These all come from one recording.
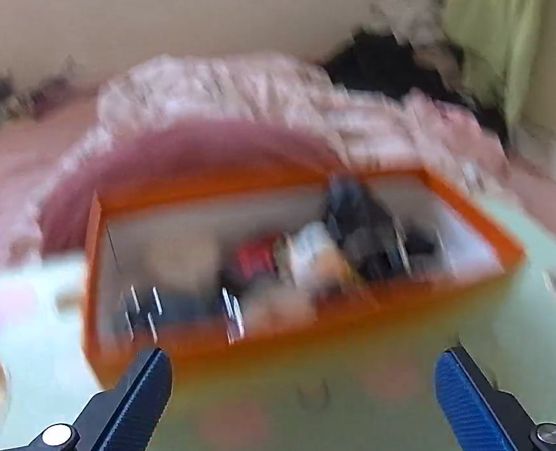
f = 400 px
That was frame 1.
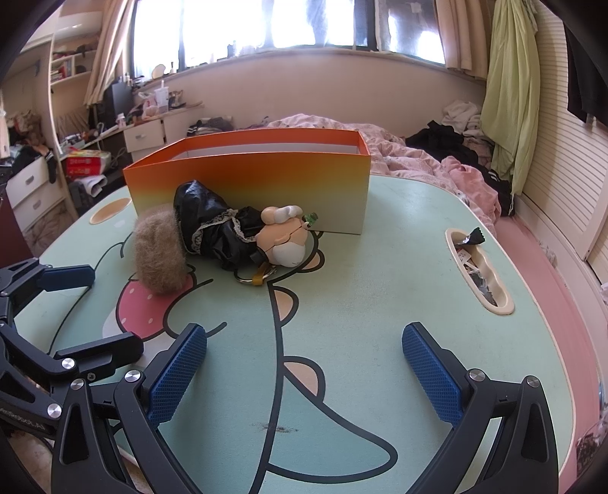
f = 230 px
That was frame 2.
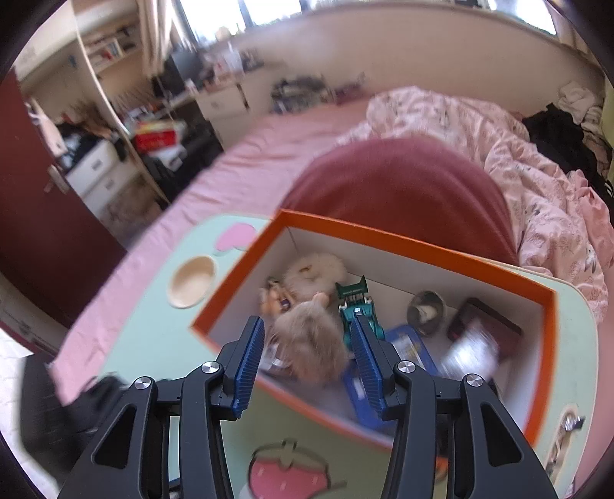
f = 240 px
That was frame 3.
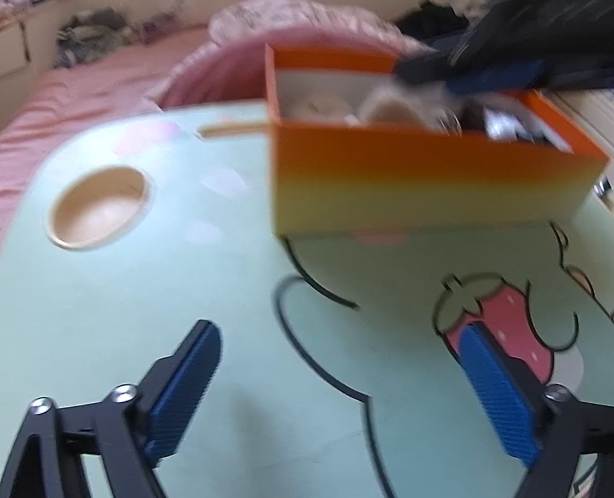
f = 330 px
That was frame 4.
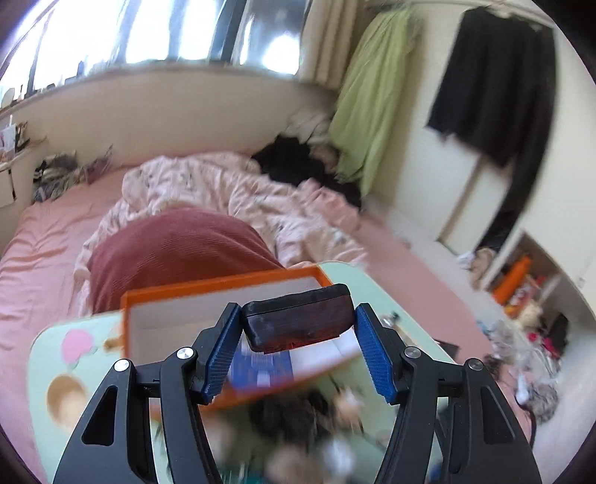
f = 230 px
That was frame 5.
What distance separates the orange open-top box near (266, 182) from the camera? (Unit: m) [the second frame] 0.177 m
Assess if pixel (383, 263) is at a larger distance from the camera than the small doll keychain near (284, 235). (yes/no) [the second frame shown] yes
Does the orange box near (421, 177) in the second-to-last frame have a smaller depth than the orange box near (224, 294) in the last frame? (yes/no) yes
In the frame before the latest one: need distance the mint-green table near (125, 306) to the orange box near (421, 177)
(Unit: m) 0.161 m
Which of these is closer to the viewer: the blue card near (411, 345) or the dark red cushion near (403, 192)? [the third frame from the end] the blue card
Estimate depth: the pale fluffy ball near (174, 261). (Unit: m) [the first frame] 0.269 m
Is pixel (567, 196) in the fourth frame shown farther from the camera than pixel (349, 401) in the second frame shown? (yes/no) yes
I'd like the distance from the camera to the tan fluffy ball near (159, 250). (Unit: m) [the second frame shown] 0.133 m
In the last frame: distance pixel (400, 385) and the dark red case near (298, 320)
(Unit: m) 0.057 m
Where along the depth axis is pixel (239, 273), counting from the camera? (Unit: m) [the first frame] 0.243 m
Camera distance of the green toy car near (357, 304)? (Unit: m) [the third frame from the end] 0.190 m
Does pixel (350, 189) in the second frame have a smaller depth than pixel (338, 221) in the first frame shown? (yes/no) yes
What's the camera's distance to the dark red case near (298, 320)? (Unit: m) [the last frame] 0.106 m
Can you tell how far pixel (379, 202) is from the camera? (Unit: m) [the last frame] 1.215 m
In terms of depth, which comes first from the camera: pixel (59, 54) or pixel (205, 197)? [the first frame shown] pixel (205, 197)
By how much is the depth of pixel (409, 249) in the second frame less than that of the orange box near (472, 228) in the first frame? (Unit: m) 0.069 m
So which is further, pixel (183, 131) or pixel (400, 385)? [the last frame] pixel (183, 131)
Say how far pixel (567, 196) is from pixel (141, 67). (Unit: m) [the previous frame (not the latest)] 1.119 m
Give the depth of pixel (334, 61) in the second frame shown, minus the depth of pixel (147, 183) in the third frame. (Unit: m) -0.380 m
